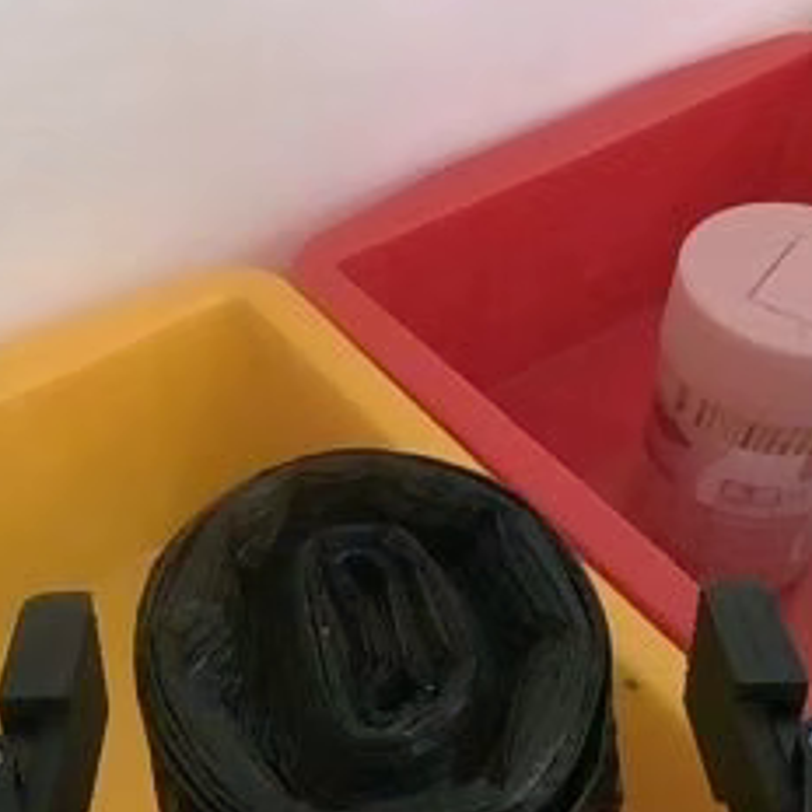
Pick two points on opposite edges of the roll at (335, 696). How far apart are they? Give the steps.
Physical span ≈ 4.1 cm
Opposite edges: (141, 711), (612, 675)
Apparent span = √((612 − 141)² + (711 − 675)²) = 472 px
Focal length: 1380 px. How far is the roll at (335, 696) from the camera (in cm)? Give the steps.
Depth = focal length × physical span ÷ apparent span = 1380 × 4.1 ÷ 472 = 12.0 cm
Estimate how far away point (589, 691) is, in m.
0.119
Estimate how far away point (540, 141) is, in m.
0.348
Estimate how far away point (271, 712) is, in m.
0.118
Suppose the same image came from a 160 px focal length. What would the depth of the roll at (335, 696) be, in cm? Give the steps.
Depth = focal length × physical span ÷ apparent span = 160 × 4.1 ÷ 472 = 1.4 cm
